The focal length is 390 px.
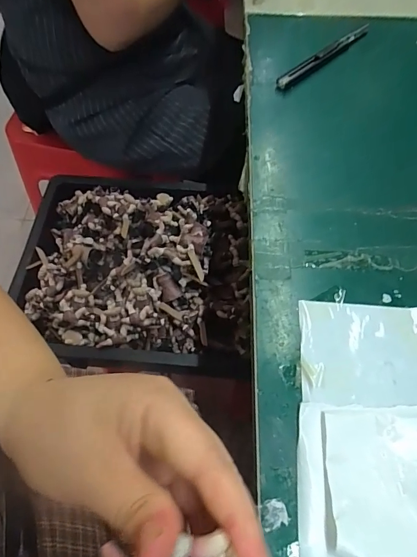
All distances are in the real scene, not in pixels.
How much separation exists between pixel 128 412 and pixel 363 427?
0.169 metres

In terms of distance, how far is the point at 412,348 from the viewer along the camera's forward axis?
284 millimetres

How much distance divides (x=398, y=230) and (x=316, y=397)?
0.176m

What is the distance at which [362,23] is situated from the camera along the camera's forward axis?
1.740 feet

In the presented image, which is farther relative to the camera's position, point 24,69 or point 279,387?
point 24,69

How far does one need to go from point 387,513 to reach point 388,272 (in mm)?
182

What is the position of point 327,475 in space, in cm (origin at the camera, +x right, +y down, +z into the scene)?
(7.3, 12.3, 22.9)

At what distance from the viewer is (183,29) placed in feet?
2.345

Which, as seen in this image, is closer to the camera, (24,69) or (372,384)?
(372,384)

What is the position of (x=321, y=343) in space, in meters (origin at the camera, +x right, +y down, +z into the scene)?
(0.083, 0.051, 0.285)

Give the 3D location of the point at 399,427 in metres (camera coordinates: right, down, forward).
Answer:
(0.125, 0.099, 0.248)

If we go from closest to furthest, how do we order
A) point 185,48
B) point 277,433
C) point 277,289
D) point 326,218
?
point 277,433
point 277,289
point 326,218
point 185,48

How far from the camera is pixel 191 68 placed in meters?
0.739

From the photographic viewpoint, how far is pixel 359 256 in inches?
13.07

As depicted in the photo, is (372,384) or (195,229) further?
(195,229)

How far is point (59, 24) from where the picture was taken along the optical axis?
1.980 feet

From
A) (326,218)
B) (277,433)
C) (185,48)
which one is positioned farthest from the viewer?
(185,48)

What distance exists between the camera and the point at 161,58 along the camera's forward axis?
0.690m

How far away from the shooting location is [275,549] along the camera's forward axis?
211 mm

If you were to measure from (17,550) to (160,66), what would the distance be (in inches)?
27.75

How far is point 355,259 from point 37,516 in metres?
0.316

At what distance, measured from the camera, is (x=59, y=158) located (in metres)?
0.805

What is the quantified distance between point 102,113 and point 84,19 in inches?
6.61
